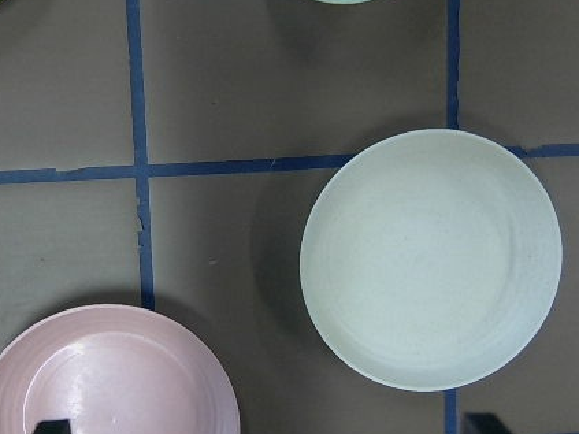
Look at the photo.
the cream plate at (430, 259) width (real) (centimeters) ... 20
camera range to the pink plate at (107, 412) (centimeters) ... 51
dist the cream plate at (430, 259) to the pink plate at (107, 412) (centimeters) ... 29
